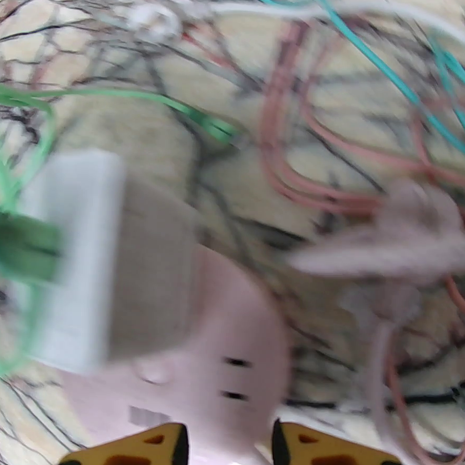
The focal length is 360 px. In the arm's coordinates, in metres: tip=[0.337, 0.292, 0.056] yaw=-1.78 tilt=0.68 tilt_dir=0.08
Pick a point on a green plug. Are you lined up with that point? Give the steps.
Green plug: at (21, 248)
Spot straight below the gripper: (257, 388)
Gap right in the picture ≈ -0.039 m
Gap up in the picture ≈ 0.042 m
Picture right, in the arm's axes = (cos(yaw), sin(yaw)) = (cos(-1.78), sin(-1.78)) = (-0.208, -0.978)
Picture up, in the arm's axes = (-sin(yaw), cos(yaw)) = (0.978, -0.208)
Move = gap right * picture right + gap up * picture up = -0.039 * (-0.208, -0.978) + 0.042 * (0.978, -0.208) = (0.049, 0.029) m
Goal = tip + move = (0.337, 0.292) + (0.049, 0.029) = (0.386, 0.321) m
Distance to move = sqrt(0.049^2 + 0.029^2) = 0.057 m
Lined up (within 0.02 m)? 0.057 >= 0.02, so no
